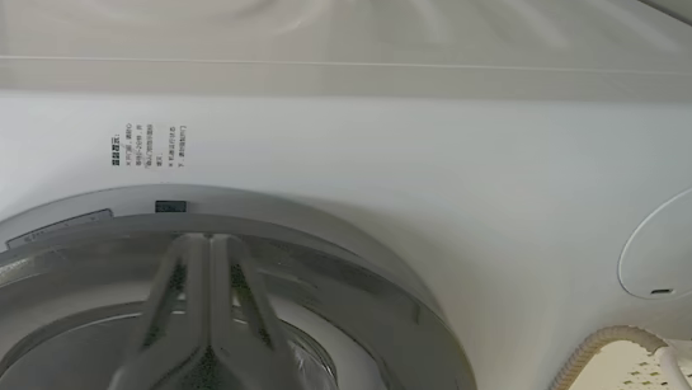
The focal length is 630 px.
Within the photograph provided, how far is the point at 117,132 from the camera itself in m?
0.335

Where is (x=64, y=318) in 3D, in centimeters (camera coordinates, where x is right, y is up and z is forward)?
(-18.1, -8.2, 38.0)

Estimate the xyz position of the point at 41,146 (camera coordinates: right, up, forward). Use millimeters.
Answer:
(-174, 27, 329)

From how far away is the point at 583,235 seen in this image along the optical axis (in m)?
0.463

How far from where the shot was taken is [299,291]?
374 millimetres

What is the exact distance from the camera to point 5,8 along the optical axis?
0.394m

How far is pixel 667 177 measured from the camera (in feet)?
1.470

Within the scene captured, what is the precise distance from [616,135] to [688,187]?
2.98 inches

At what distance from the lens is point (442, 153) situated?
1.296 feet

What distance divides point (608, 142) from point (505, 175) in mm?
63

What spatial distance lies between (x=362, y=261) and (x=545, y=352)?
22.8 centimetres

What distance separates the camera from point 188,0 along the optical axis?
453 millimetres

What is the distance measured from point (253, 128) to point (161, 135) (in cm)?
5.3

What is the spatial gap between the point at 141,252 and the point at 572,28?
0.353 meters

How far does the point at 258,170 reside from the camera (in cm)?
37.1

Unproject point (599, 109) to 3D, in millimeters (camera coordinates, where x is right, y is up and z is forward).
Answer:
(146, 52, 404)

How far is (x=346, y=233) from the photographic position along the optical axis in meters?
0.382

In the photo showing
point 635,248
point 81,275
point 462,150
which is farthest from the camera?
point 635,248

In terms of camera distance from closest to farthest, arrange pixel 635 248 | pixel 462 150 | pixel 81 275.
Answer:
pixel 81 275 → pixel 462 150 → pixel 635 248

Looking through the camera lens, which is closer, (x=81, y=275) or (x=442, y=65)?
(x=81, y=275)

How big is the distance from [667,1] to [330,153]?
38.2 cm

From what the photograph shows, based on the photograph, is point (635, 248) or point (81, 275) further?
point (635, 248)

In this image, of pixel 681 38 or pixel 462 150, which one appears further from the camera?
pixel 681 38
